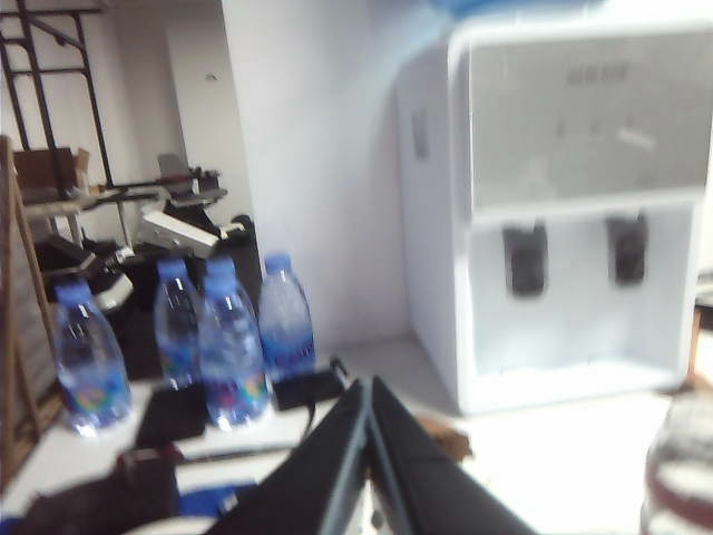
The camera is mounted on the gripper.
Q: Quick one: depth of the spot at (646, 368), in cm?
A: 56 cm
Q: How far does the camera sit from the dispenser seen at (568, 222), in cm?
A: 51 cm
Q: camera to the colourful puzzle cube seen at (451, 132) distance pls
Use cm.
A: I can't see the colourful puzzle cube here.
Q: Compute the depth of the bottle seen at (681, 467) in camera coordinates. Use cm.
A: 29 cm
